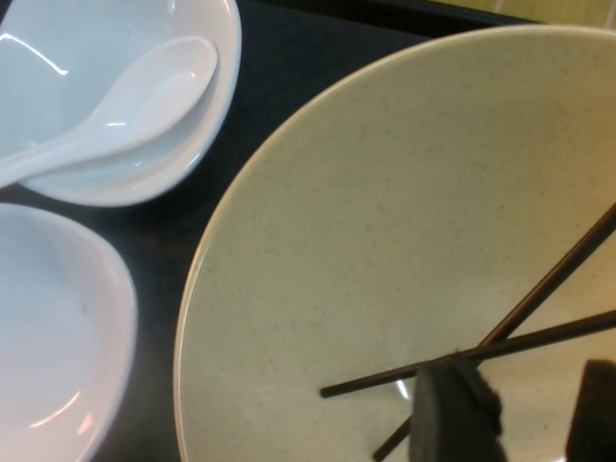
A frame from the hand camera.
Q: The spot at x=402, y=22 vs the bowl at pixel x=371, y=213, which is nearer the lens?
A: The bowl at pixel x=371, y=213.
Q: Check: the spot at x=18, y=160 nearer than 5 in to camera? Answer yes or no.
A: No.
Q: How far do you reckon the bowl at pixel x=371, y=213 is from the spot at x=229, y=49 in inches?
A: 3.7 in.
Q: Give the depth of the spot at x=426, y=384 relative to the camera. Answer in inches.
A: 4.4 in.
Q: distance camera the spot at x=177, y=215
Answer in inches.
A: 12.2 in.
Q: What's nearer the camera in this picture, the spot at x=564, y=91 or the spot at x=229, y=49?
A: The spot at x=564, y=91.
Q: How far away does the spot at x=40, y=48 sit from the point where this was shot in inches?
A: 12.4 in.
Q: Please determine how far apart the spot at x=426, y=384 and the spot at x=402, y=22 are. Answer in inches.
A: 9.2 in.
